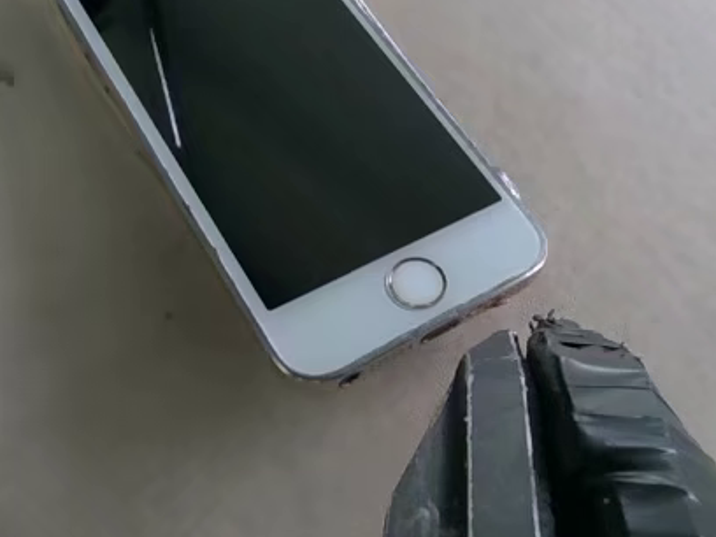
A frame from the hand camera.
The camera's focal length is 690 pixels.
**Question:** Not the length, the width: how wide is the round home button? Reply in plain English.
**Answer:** The round home button: about 11mm.

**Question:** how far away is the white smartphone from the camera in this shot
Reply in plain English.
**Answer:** About 133mm.

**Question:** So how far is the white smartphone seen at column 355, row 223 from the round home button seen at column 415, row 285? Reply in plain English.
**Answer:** About 17mm apart.

